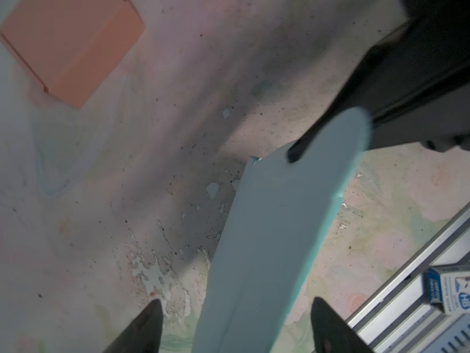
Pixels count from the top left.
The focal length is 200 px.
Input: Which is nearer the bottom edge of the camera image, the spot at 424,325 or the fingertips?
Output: the spot at 424,325
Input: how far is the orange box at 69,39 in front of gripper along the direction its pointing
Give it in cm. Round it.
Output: 24
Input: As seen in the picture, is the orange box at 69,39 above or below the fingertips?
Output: above
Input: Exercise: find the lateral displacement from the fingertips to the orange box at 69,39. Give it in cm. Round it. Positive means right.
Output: -20
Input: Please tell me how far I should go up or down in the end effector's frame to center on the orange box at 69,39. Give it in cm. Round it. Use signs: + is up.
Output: +14
